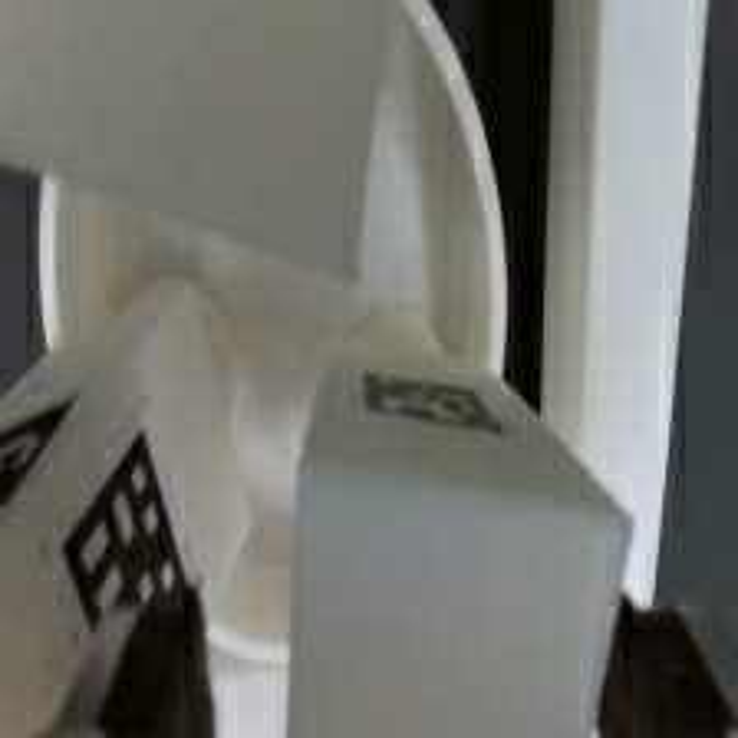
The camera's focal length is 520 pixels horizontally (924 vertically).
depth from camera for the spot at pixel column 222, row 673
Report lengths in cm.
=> About 13.5 cm
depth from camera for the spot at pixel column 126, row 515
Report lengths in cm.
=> About 8.8 cm
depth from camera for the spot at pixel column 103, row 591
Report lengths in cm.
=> About 8.2 cm
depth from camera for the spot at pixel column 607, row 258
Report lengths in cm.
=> About 10.9 cm
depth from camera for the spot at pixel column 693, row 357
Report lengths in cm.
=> About 14.6 cm
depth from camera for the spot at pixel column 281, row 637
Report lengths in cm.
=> About 13.0 cm
